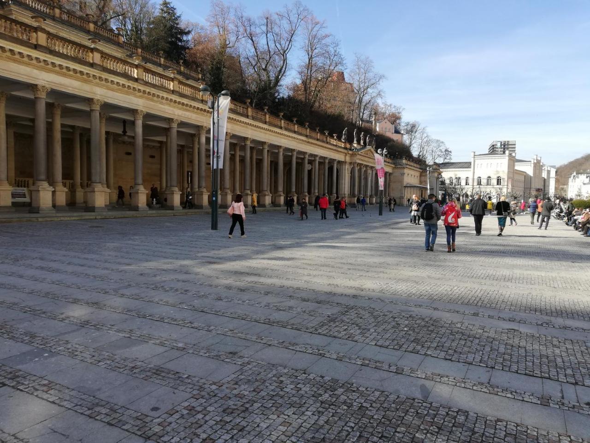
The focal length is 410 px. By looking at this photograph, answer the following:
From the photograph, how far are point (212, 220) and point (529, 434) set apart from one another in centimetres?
1414

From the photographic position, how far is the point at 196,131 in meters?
31.0

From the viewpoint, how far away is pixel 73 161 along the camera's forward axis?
2705 centimetres

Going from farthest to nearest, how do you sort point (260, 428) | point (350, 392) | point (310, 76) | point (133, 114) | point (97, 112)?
1. point (310, 76)
2. point (133, 114)
3. point (97, 112)
4. point (350, 392)
5. point (260, 428)

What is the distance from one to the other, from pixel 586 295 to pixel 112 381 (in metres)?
6.96

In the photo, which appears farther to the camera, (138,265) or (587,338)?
(138,265)

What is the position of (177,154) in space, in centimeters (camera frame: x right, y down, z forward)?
(-1045, -593, 3634)

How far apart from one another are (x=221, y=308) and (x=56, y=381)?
91.9 inches

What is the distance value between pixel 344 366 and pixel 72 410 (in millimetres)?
2126

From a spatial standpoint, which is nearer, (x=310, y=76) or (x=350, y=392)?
(x=350, y=392)

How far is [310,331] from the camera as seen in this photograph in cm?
453

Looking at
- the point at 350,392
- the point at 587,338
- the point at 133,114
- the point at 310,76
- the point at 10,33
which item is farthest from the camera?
the point at 310,76

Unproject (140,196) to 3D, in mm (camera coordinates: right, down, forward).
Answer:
(-8836, -1440, 23391)

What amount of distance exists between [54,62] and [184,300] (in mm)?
17937

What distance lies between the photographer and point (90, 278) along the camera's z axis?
271 inches

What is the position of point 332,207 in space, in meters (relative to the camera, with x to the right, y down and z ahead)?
(4.46, -1.69, 49.06)

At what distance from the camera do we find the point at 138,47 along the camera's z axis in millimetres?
29828

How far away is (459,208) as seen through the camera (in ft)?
40.6

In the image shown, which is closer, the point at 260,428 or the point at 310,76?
the point at 260,428

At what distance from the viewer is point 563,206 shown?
128 feet

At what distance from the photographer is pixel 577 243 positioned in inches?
608

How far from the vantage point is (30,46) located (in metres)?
17.5

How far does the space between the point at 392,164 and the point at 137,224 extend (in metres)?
60.0
